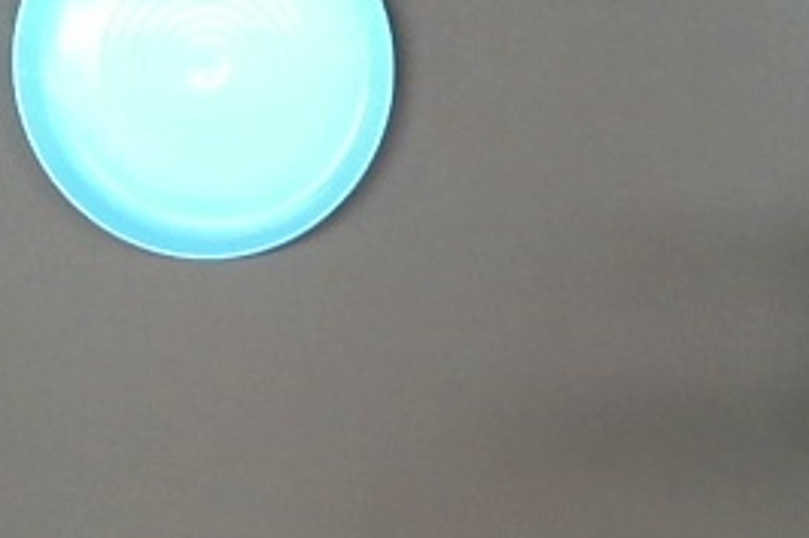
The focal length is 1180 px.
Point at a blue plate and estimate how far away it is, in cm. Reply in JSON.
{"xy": [208, 68], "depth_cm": 58.1}
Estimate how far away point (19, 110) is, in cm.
59.3
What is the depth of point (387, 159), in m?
0.593
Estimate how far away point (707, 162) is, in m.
0.591
